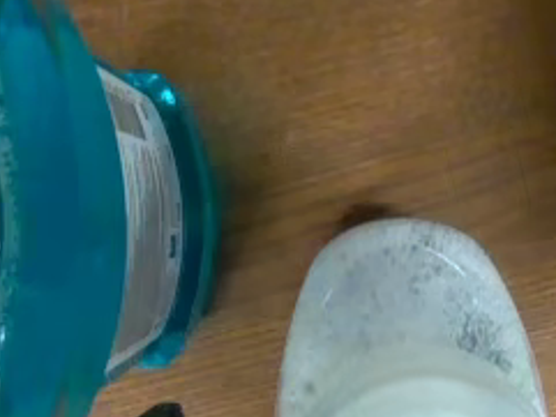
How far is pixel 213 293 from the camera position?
23.3cm

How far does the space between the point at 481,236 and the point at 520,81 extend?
50 millimetres

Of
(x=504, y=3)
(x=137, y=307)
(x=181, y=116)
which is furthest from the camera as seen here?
(x=504, y=3)

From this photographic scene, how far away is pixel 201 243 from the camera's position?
0.672 ft

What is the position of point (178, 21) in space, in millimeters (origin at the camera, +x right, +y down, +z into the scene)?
(-29, -56, 235)

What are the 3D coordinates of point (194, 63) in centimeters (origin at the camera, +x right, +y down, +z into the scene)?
(-2.4, -4.4, 23.5)

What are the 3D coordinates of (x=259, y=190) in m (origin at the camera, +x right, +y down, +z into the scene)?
(-0.004, -0.006, 0.232)

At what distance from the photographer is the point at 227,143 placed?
233 mm

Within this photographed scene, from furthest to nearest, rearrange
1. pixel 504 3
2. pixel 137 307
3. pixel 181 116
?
pixel 504 3 → pixel 181 116 → pixel 137 307

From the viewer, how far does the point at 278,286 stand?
0.758 feet

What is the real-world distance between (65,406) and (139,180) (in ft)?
0.169

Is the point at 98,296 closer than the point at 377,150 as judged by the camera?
Yes

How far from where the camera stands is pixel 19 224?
0.335 feet

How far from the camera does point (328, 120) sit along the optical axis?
230mm

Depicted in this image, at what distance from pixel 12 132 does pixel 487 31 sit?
162mm

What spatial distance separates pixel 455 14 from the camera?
22.6cm

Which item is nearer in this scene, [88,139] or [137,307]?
[88,139]

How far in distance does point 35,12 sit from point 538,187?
0.523ft

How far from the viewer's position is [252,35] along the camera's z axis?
233 mm

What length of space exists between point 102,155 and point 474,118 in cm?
13.5

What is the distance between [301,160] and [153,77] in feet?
0.167

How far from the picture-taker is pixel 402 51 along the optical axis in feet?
0.748
